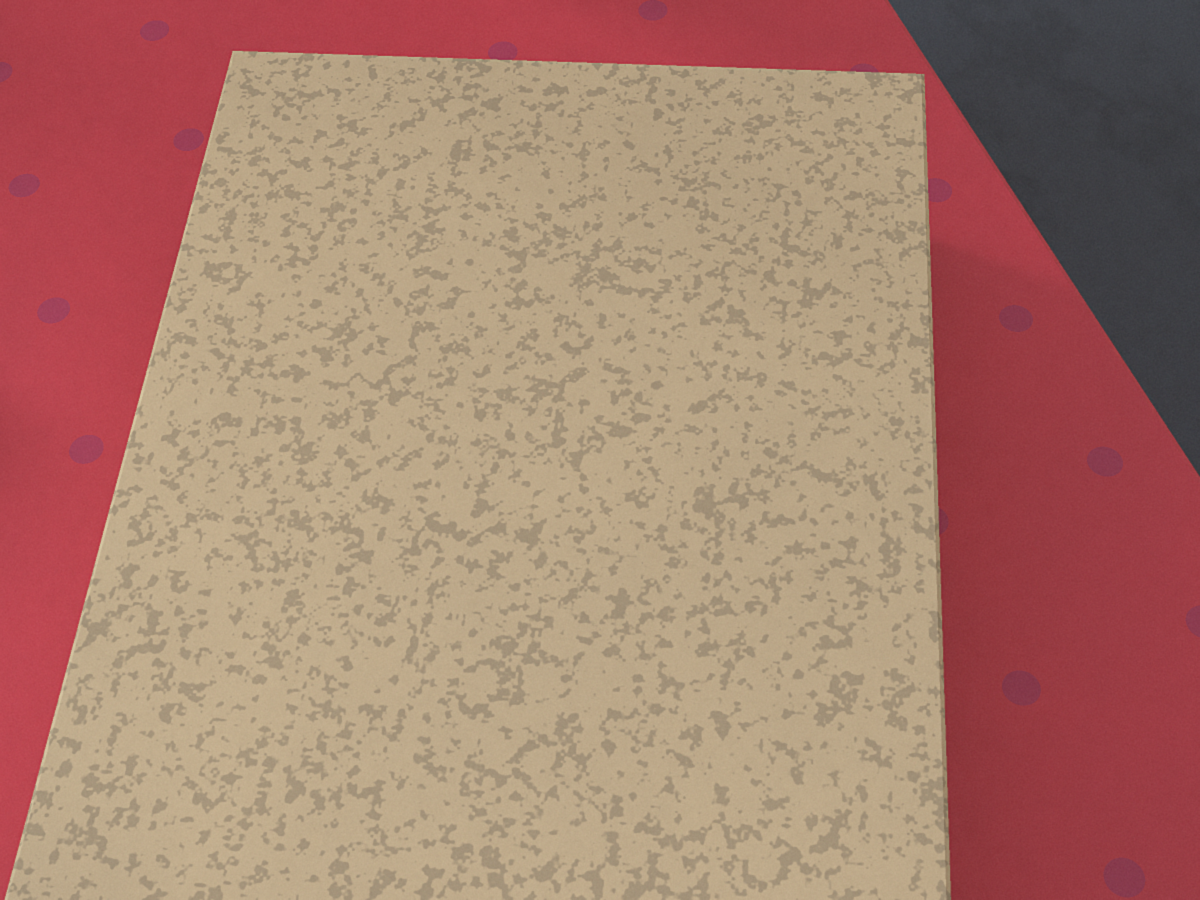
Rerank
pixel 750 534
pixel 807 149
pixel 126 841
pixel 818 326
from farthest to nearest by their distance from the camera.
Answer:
1. pixel 807 149
2. pixel 818 326
3. pixel 750 534
4. pixel 126 841

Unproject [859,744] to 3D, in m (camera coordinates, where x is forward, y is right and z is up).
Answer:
(0.279, 0.042, -0.048)

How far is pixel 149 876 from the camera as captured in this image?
27.1 cm

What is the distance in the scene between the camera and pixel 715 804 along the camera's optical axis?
0.901 feet

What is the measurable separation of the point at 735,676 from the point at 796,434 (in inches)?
1.95

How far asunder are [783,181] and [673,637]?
0.104 m

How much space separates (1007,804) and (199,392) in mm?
170

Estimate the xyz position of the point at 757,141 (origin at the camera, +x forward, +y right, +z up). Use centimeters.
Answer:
(35.1, 3.2, 6.3)

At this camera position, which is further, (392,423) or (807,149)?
(807,149)

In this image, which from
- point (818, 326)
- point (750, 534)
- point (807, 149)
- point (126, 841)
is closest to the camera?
point (126, 841)

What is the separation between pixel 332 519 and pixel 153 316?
113 millimetres

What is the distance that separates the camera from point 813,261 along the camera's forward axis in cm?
33.4

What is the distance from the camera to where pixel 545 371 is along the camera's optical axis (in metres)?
0.322

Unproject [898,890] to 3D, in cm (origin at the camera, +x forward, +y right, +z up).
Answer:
(26.6, 4.6, -6.8)

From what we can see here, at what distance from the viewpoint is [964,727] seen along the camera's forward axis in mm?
334

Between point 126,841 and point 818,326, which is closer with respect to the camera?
point 126,841

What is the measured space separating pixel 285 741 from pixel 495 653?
0.037 meters

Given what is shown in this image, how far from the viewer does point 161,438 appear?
0.316 metres

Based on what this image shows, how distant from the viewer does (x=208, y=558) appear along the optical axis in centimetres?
30.2

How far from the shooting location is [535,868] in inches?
10.63

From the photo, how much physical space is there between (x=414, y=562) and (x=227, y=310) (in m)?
0.068

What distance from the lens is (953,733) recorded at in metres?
0.333

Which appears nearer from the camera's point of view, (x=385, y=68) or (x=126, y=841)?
(x=126, y=841)
